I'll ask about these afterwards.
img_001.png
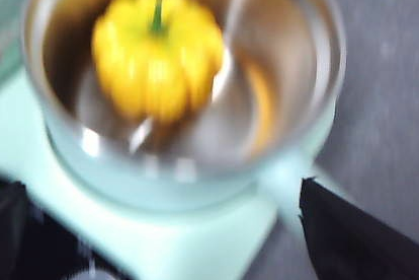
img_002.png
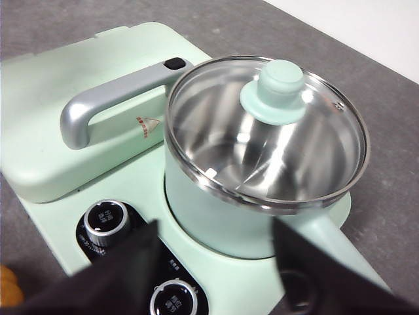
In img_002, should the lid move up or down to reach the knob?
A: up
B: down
B
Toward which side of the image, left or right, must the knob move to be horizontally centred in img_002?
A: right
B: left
A
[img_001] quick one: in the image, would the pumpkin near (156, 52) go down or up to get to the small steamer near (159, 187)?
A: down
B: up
A
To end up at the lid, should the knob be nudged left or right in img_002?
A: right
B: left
A
